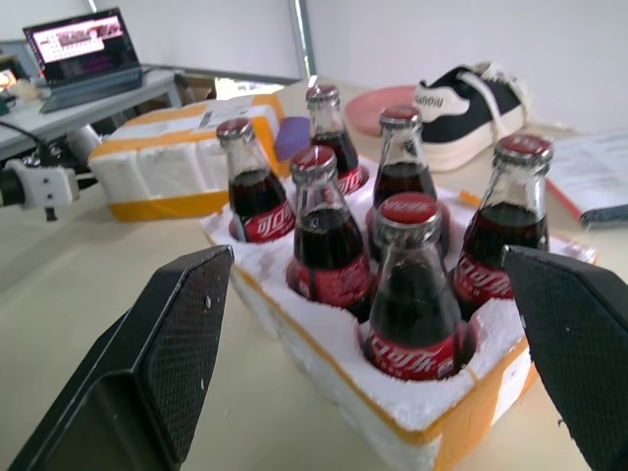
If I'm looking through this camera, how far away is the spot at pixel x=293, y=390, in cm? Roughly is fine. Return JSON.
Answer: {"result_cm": 30}
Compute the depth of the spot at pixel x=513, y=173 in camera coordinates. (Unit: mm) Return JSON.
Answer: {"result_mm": 202}
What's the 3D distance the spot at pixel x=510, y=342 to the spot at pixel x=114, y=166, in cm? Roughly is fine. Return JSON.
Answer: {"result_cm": 49}
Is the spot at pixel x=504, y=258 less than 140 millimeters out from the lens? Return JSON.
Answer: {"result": true}
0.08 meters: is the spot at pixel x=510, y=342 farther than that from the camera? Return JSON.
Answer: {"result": true}
